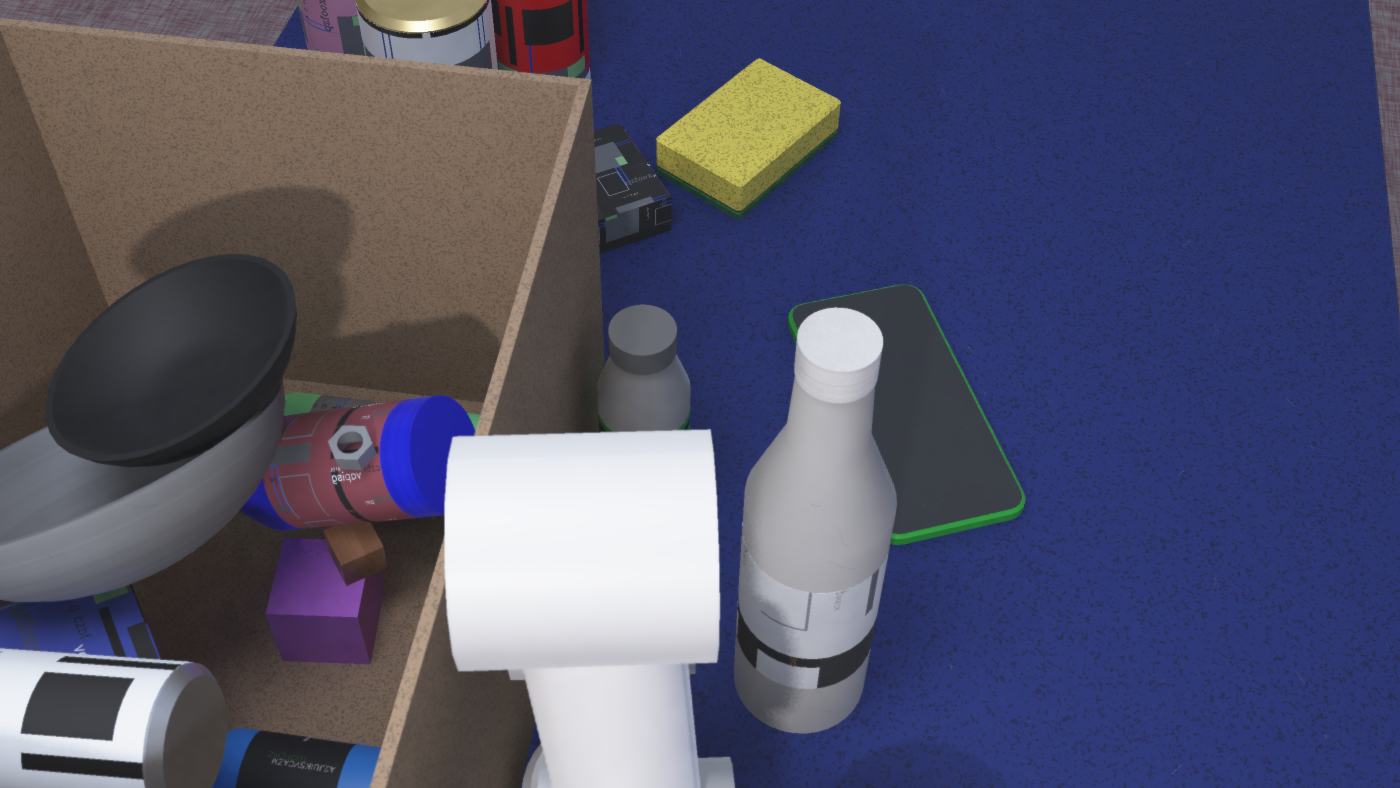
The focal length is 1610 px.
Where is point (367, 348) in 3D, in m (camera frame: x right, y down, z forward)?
(-0.169, -0.023, 0.815)

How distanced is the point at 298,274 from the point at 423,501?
0.176 metres

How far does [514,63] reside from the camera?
95.9 centimetres

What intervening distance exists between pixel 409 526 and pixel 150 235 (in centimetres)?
18.7

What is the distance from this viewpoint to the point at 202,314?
0.657 meters

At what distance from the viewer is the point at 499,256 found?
0.749 m

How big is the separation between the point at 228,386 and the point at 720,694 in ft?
0.850

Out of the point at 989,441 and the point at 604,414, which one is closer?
the point at 604,414

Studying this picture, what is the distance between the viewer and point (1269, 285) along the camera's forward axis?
0.902 meters

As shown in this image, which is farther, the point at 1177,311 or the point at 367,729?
the point at 1177,311

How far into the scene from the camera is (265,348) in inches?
25.23

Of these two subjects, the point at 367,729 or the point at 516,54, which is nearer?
the point at 367,729

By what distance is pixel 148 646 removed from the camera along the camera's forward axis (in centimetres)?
61.2

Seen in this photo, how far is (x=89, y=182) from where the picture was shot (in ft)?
2.462

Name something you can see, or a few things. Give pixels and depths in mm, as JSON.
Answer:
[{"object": "cube", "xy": [355, 551], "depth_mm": 702}, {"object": "bottle", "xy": [816, 536], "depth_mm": 608}]

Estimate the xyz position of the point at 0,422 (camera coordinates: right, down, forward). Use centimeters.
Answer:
(-31.5, 1.3, 72.5)

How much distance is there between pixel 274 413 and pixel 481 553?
0.275 m

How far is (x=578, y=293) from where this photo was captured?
698mm
